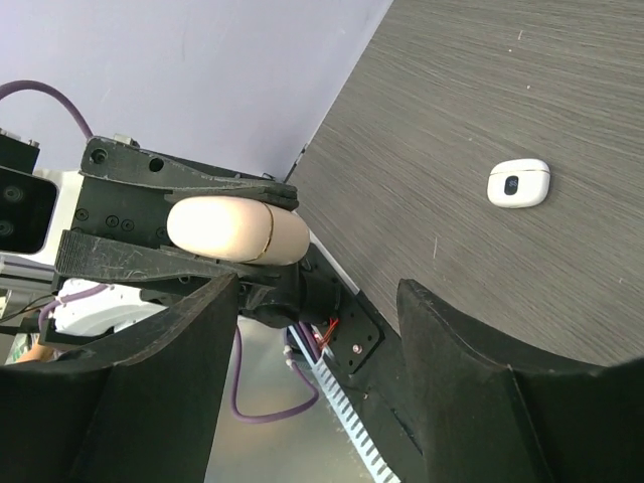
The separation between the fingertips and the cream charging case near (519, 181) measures 27.8 cm.
